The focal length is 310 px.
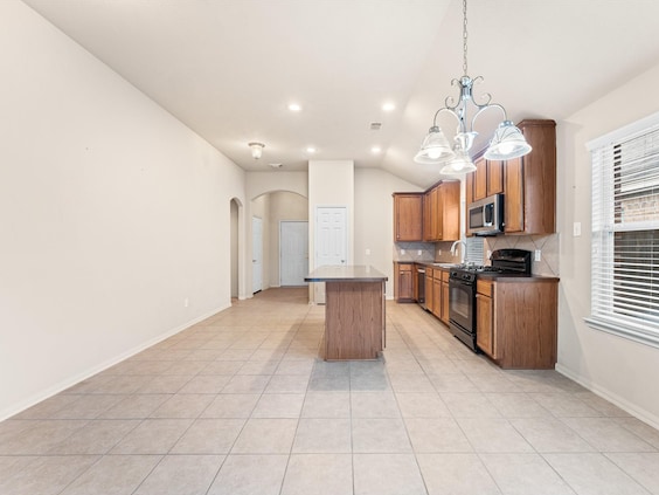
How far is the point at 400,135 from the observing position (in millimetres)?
4802

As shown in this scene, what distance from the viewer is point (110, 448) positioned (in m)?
1.91

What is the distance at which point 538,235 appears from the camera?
3116mm

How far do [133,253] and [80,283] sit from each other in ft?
2.44

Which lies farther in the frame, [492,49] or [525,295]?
[525,295]

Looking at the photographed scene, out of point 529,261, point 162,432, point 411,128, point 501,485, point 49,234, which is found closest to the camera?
point 501,485

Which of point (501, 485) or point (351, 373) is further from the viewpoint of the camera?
point (351, 373)

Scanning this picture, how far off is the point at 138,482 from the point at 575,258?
3514 mm

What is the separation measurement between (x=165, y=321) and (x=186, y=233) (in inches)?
50.9

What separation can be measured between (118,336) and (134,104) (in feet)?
8.37

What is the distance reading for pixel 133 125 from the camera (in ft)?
11.8

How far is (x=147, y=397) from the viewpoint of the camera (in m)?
2.55

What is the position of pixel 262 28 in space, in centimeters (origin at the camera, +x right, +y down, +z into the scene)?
(-54, -178, 254)

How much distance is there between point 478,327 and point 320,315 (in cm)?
282

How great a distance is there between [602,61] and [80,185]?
14.1 feet

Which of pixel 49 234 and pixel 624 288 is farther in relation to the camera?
pixel 49 234

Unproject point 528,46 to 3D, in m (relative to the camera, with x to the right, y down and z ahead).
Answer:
(1.48, -1.49, 2.20)

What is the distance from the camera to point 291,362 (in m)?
3.23

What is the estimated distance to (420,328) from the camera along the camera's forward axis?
4473mm

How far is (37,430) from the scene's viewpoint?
2.13 meters

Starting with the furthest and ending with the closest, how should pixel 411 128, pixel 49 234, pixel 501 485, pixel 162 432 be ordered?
1. pixel 411 128
2. pixel 49 234
3. pixel 162 432
4. pixel 501 485

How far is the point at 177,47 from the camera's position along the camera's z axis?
283cm

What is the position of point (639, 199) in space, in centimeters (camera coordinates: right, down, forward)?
(225, -35, 210)
